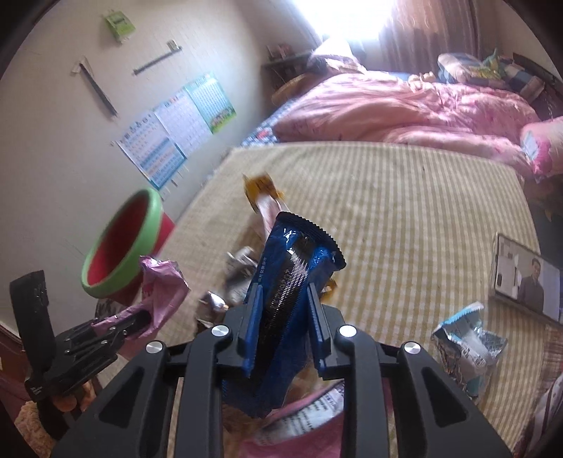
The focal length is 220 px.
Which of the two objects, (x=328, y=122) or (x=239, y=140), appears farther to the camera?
(x=239, y=140)

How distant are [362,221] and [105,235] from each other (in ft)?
1.768

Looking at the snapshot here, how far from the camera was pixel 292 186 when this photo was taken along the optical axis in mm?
301

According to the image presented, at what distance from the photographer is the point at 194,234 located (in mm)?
315

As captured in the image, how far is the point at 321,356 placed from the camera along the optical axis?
6.9 centimetres

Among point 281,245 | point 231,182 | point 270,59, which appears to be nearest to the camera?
point 281,245

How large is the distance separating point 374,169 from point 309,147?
126 mm

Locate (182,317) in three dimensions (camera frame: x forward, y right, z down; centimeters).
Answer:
(23.5, -12.3, 9.9)

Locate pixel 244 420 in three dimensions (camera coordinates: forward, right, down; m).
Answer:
(0.145, -0.035, 0.169)

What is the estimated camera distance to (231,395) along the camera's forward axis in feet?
0.297

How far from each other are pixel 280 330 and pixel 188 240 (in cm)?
25.8

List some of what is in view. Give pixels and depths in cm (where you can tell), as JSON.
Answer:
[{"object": "pink quilt", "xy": [405, 102], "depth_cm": 70.0}, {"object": "pink wrapper", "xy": [162, 285], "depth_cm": 20.8}, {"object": "blue-white wrapper", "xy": [468, 335]}, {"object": "blue snack wrapper", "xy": [296, 268], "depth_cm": 11.7}, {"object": "phone", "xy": [528, 278]}]

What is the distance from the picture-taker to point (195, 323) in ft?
0.735

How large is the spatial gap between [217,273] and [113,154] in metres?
1.600

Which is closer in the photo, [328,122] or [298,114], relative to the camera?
[328,122]

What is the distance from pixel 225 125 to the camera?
195.9 cm

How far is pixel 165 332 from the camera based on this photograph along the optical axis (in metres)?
0.229

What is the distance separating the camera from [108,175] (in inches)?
45.45
